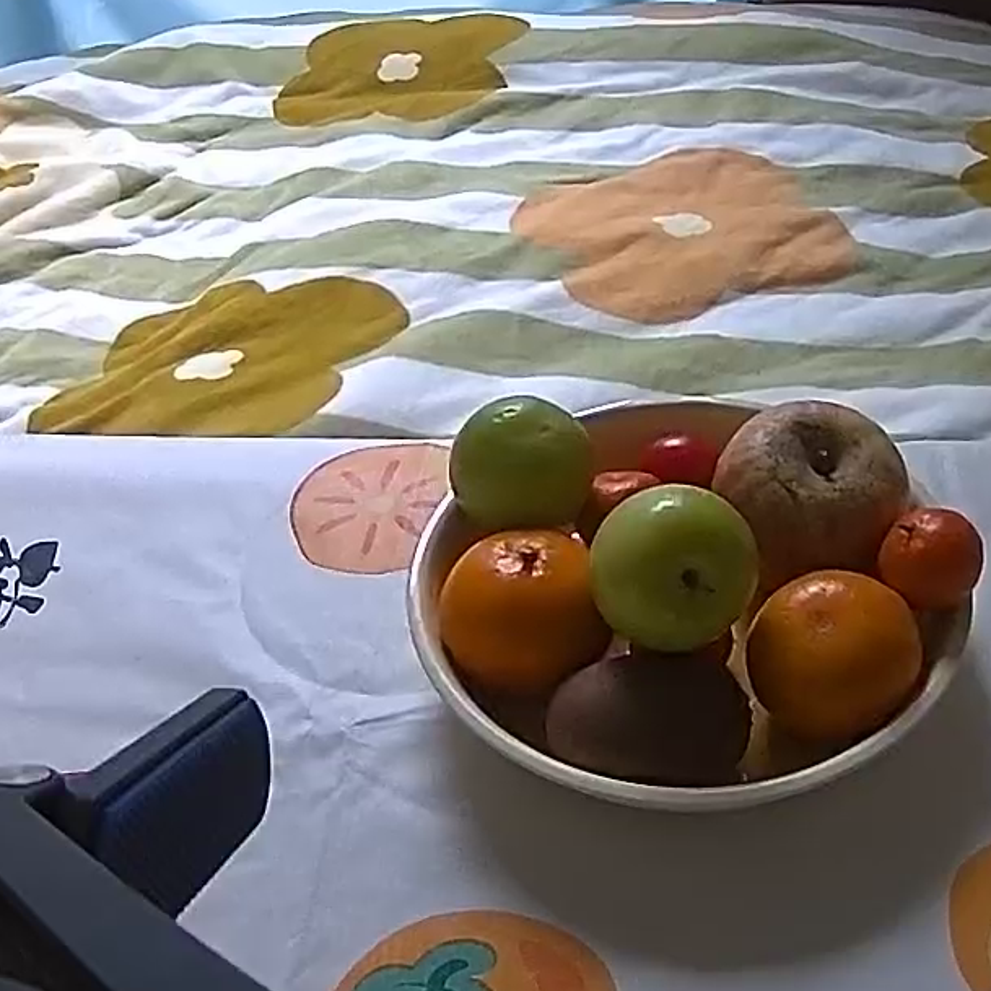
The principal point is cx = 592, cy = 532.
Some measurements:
1. In cm, what is the displacement from the camera's optical center to the green apple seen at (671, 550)? Use the axes x right, y down, z forward.
(1.4, 4.1, 37.0)
